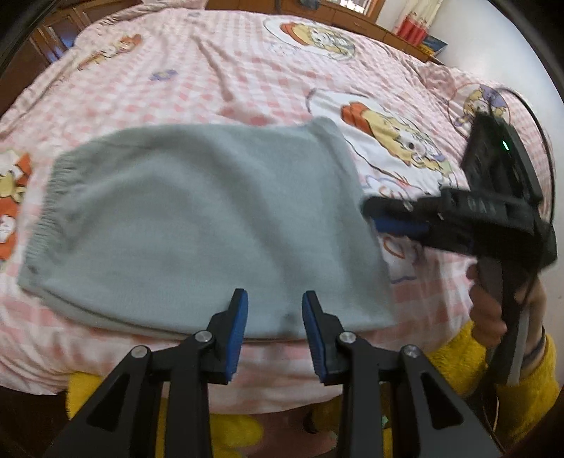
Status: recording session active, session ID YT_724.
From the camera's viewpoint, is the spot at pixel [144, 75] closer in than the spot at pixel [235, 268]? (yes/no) No.
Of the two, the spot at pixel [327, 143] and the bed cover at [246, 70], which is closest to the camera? The spot at pixel [327, 143].
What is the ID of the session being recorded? The session ID is YT_724.
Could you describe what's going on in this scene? A piece of grey fabric is spread out on a pink and white checked sheet printed with cartoon animals. An open black gripper points toward it from the bottom of the view, and a person's hand is holding a second black gripper device on the right. Bright yellow fabric shows along the lower edge, and there is wooden furniture at the top.
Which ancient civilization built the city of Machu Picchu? The Inca
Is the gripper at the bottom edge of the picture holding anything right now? No, its jaws look open and empty.
